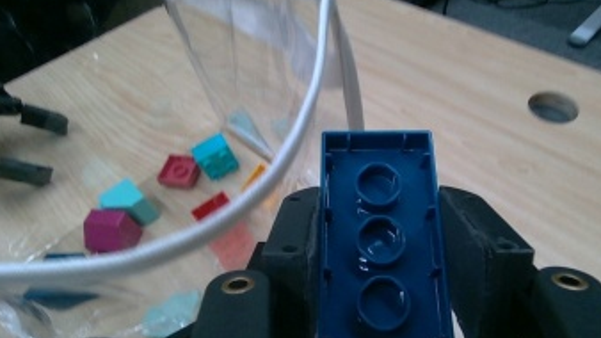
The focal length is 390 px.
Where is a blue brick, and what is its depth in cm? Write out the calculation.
Location: (214, 159)
Endpoints: (204, 141), (225, 173)
Size in the image = √((225 − 204)² + (173 − 141)²) = 38 px
True size ≈ 3.6 cm
Distance = focal length × true size ÷ size in the image = 390 × 3.6 ÷ 38 = 36.9 cm
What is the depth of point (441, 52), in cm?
46.8
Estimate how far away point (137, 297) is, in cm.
30.3
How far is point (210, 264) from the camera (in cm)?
31.7
